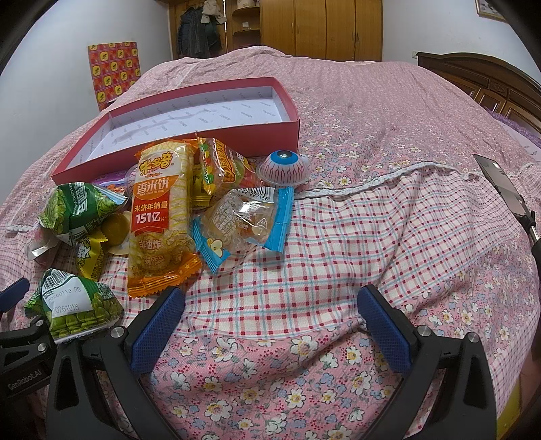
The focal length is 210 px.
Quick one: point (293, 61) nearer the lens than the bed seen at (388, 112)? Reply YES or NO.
NO.
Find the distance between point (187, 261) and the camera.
About 3.7 inches.
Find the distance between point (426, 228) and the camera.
About 4.2 inches.
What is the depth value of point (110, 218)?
About 4.4 inches.
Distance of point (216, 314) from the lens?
About 3.2 inches.
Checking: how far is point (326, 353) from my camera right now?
About 2.9 inches.
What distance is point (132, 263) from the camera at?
About 3.4 inches.
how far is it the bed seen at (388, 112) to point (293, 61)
About 27.4 inches.
